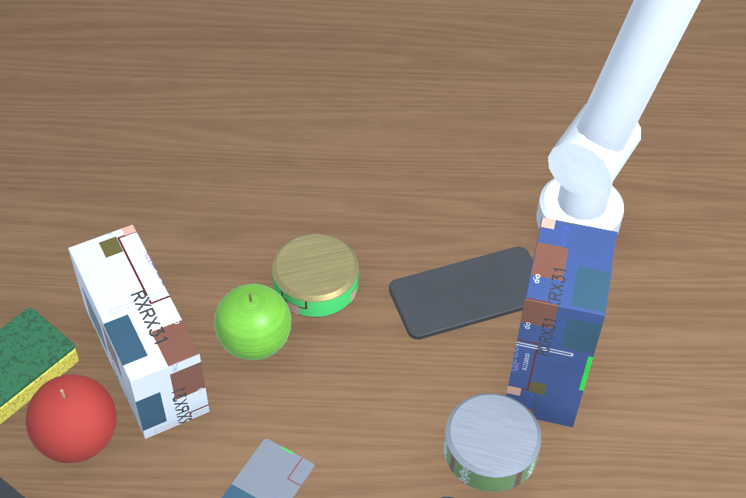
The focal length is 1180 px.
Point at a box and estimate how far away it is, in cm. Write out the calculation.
Location: (561, 318)
Opposite edges: (522, 315), (600, 330)
Size in pixels = √((600 − 522)² + (330 − 315)²) = 79 px
Real size ≈ 6.4 cm
Depth = focal length × real size / size in pixels = 1180 × 6.4 / 79 = 95.6 cm
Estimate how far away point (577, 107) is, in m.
1.352
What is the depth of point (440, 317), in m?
1.152
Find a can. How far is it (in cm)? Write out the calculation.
Location: (315, 275)
Opposite edges: (273, 276), (357, 276)
Size in pixels = 357 − 273 = 84 px
Real size ≈ 8.3 cm
Depth = focal length × real size / size in pixels = 1180 × 8.3 / 84 = 116.6 cm
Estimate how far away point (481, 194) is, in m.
1.265
